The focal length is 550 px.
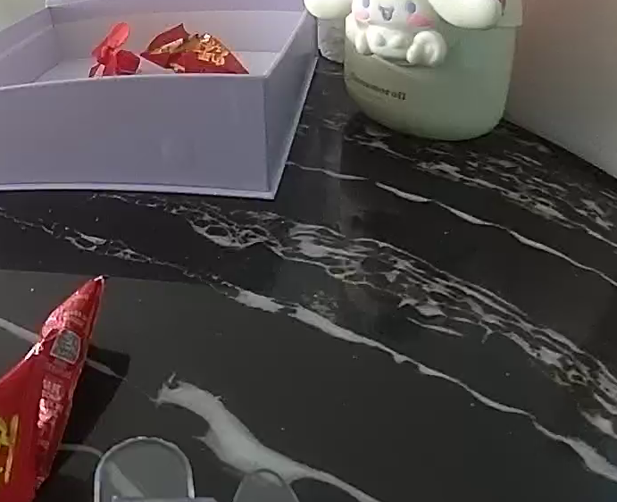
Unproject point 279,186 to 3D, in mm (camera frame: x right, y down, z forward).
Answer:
(-13, -31, 260)

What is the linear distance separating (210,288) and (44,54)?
33.0 centimetres

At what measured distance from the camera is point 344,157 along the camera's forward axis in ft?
0.942

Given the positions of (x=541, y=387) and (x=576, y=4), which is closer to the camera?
(x=541, y=387)

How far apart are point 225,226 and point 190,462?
114 mm

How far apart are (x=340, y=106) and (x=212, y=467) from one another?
0.846 feet

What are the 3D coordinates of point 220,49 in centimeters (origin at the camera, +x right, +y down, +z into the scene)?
(-5.2, -13.9, 35.3)

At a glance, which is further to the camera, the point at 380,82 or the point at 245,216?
the point at 380,82

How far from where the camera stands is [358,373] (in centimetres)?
17.1

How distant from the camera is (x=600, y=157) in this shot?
0.998 ft

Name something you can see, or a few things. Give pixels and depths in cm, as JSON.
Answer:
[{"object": "white cartoon-dog kettle", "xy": [425, 5], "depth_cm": 24.1}]

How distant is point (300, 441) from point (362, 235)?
105 mm

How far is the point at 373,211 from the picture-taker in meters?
0.247

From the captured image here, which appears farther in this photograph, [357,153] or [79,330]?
[357,153]

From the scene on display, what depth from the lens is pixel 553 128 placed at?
32.2 cm

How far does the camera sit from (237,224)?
0.765ft

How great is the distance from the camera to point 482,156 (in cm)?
30.3

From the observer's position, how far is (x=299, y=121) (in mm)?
319
